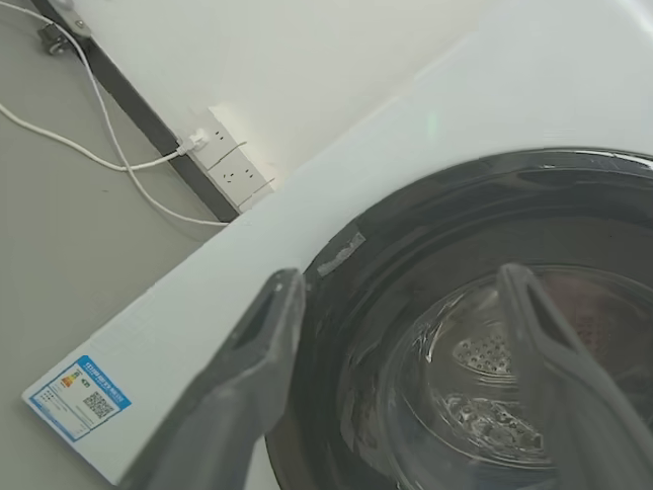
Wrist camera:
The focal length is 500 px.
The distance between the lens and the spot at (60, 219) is 84.9 centimetres.
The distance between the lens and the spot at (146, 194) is 104.1 centimetres.
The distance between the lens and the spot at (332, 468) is 47.8 centimetres.
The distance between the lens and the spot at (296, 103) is 102.4 centimetres.
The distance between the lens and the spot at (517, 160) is 33.5 centimetres.
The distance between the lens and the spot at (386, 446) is 48.3 centimetres.
